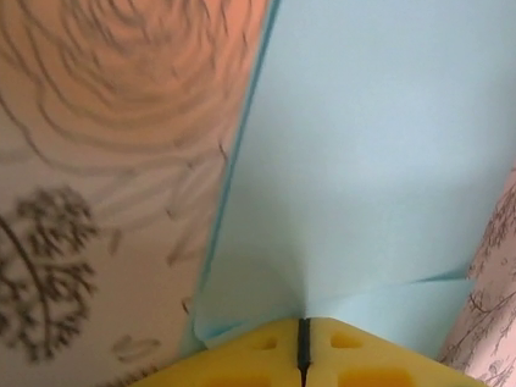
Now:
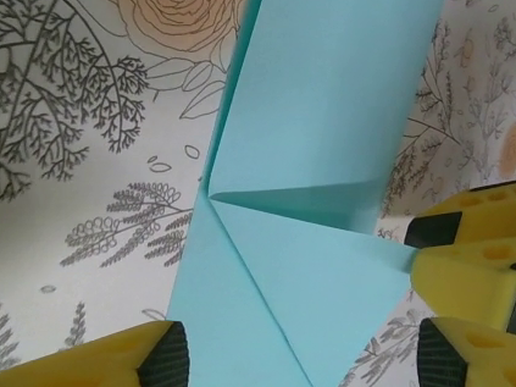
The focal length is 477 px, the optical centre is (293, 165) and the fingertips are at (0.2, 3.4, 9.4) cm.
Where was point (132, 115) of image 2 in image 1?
[68, 291]
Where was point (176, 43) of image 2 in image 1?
[147, 137]
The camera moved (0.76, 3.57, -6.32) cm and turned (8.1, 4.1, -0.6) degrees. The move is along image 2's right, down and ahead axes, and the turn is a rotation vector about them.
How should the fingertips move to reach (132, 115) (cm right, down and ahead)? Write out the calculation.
In image 1: (68, 291)
Lens distortion: small
With the camera's turn undone = (68, 291) rotated by (-8.1, -4.1, 0.6) degrees = (10, 370)
Disparity in y = 370 - 115 = 255 px
Pixels from centre = 370 - 165 = 205 px
Depth = (focal length * move down - pixels from centre * move ahead) / disparity = (477 * 3.57 - 205 * (-6.32)) / 255 = (1702.89 - (-1295.6)) / 255 = 2998.49 / 255 = 11.8 cm
Right of the camera = (x - centre x) * depth / focal length = (132 - 293) * 11.8 / 477 = -4.0 cm
Down from the camera = (y - centre y) * depth / focal length = (115 - 165) * 11.8 / 477 = -1.2 cm
Offset = (right, down, depth) - fingertips = (-4.0, -1.2, 11.8) - (0.2, 3.4, 9.4) = (-4.2, -4.6, 2.4) cm
Between the fingers? no
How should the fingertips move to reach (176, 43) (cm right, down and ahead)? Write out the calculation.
In image 1: (147, 137)
Lens distortion: small
With the camera's turn undone = (147, 137) rotated by (-8.1, -4.1, 0.6) degrees = (108, 203)
Disparity in y = 203 - 43 = 160 px
Pixels from centre = 203 - 165 = 38 px
Depth = (focal length * move down - pixels from centre * move ahead) / disparity = (477 * 3.57 - 38 * (-6.32)) / 160 = (1702.89 - (-240.16)) / 160 = 1943.05 / 160 = 12.1 cm
Right of the camera = (x - centre x) * depth / focal length = (176 - 293) * 12.1 / 477 = -3.0 cm
Down from the camera = (y - centre y) * depth / focal length = (43 - 165) * 12.1 / 477 = -3.1 cm
Offset = (right, down, depth) - fingertips = (-3.0, -3.1, 12.1) - (0.2, 3.4, 9.4) = (-3.2, -6.5, 2.7) cm
Between the fingers? no
